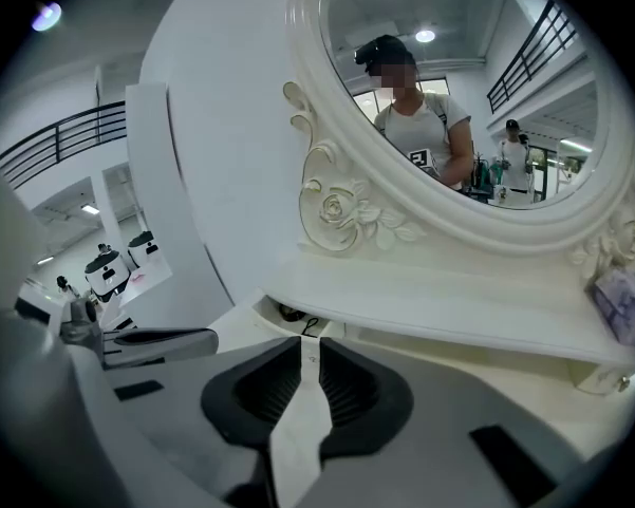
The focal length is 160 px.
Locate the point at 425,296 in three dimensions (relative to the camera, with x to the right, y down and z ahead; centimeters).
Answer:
(13.3, 5.1, 17.2)

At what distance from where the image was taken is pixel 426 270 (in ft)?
0.701

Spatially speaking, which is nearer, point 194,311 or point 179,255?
point 179,255

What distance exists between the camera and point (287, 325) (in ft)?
0.868

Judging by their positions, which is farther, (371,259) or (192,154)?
(192,154)

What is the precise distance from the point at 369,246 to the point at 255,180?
0.341m

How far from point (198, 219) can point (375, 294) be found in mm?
967

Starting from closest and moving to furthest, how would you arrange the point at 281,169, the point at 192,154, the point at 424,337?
1. the point at 424,337
2. the point at 281,169
3. the point at 192,154

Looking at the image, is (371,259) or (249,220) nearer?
(371,259)

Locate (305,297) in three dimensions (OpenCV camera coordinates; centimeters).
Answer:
(-1.6, 6.0, 21.5)

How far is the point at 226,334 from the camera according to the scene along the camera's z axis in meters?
0.282

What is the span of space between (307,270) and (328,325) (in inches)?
4.67

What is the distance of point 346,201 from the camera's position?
23.1cm

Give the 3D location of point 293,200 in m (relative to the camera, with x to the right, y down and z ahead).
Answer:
(-0.054, -0.122, 0.348)

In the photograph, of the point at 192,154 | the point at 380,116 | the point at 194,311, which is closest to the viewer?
the point at 380,116

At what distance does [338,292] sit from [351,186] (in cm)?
15.5

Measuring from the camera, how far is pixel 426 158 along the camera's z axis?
0.167m

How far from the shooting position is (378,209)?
22.5 centimetres

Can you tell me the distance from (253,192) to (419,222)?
0.410 m

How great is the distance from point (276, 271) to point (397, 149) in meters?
0.281

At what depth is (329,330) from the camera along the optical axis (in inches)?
7.10

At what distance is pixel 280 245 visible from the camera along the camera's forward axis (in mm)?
441

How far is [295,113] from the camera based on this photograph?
0.209 meters
